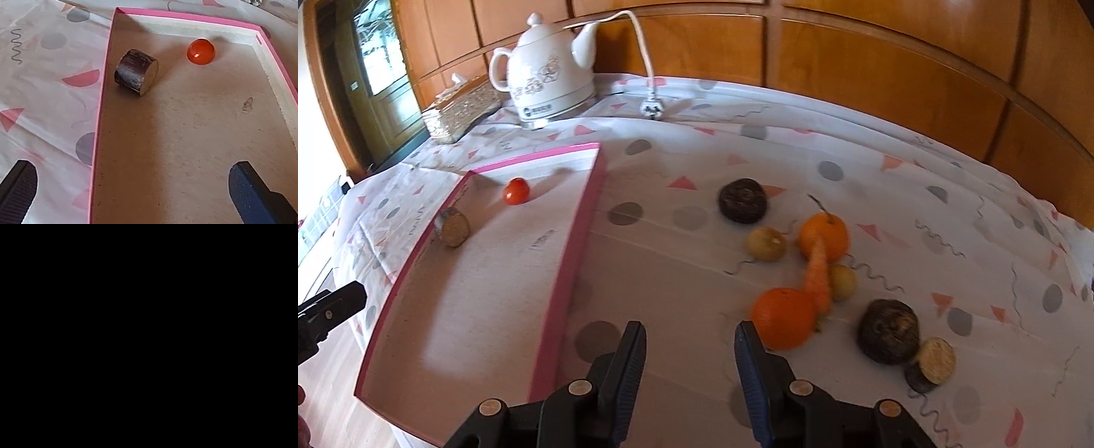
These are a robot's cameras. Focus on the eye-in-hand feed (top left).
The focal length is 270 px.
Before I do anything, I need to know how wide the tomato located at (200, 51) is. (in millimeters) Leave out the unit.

29

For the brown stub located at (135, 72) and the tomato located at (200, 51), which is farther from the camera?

tomato

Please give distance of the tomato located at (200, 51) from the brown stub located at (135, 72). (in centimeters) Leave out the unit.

8.3

